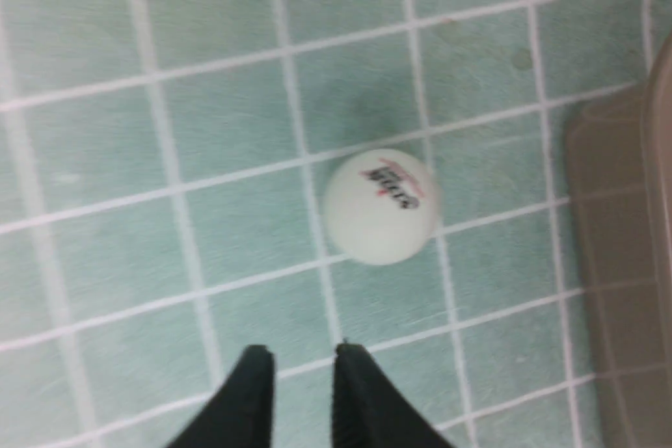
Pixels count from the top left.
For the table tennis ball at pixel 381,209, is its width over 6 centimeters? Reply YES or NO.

NO

